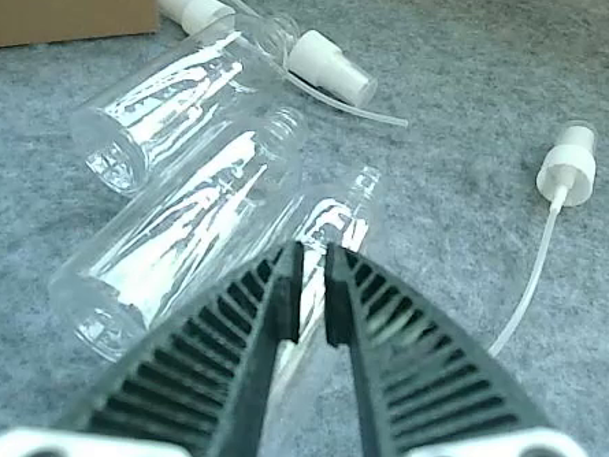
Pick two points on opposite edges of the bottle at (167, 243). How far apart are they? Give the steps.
True span ≈ 10.9 cm
Opposite edges: (71, 326), (302, 127)
Span in pixels = sqrt((302 - 71)^2 + (326 - 127)^2) = 305 px
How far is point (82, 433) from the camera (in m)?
0.076
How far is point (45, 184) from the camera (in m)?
0.236
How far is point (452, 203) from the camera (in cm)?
26.1
